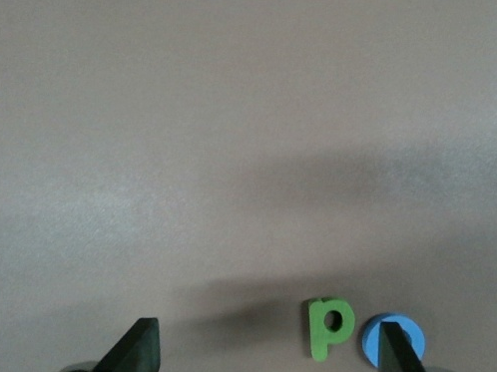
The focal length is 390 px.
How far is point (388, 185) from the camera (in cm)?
22.0
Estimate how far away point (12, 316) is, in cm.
20.3
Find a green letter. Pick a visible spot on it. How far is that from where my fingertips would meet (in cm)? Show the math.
Where the fingertips would meet: at (269, 340), depth ≈ 16.4 cm
Green letter: at (335, 332), depth ≈ 20.9 cm
Ahead = object depth - fingertip depth = 20.9 - 16.4 = 4.5 cm
Right of the fingertips ≈ 3.3 cm
Down from the fingertips ≈ 1.3 cm
Straight-line distance = √(ahead² + right² + down²) = √(4.5² + 3.3² + 1.3²) = 5.7 cm
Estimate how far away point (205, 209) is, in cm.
21.2
